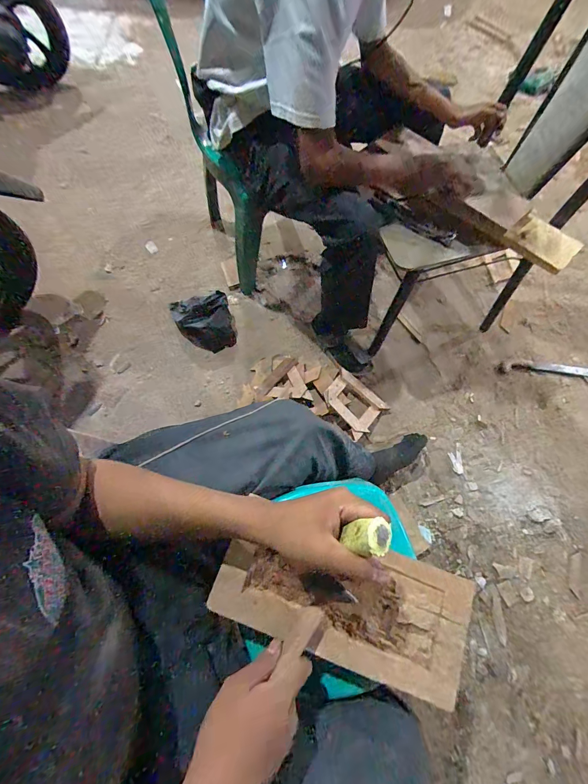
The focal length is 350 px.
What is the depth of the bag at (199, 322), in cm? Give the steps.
Endpoints: (197, 296), (214, 353)
True size ≈ 19.9 cm
Size in the image = sqrt((214 - 197)^2 + (353 - 296)^2) = 59 px
Distance from the camera = focal length * true size / size in the image = 350 * 19.9 / 59 = 118.1 cm
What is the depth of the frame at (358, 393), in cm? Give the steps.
Endpoints: (328, 386), (374, 424)
True size ≈ 18.2 cm
Size in the image = sqrt((374 - 328)^2 + (424 - 386)^2) = 60 px
Distance from the camera = focal length * true size / size in the image = 350 * 18.2 / 60 = 106.2 cm
